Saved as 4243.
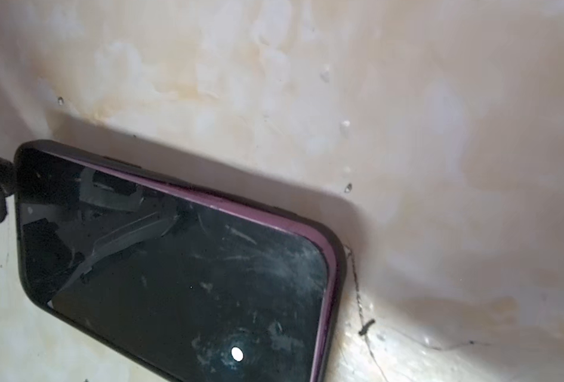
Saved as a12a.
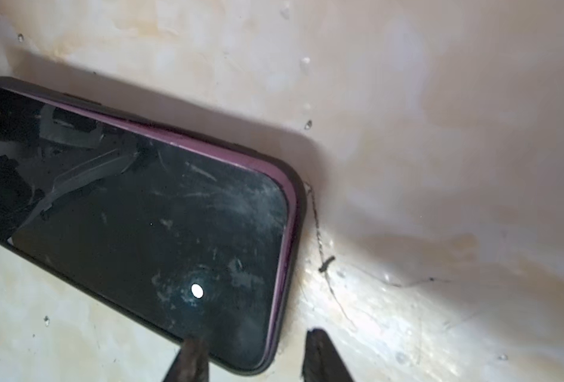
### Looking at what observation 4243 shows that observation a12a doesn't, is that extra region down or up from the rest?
up

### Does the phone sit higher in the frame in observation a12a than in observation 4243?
yes

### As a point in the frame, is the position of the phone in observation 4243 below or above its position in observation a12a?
below

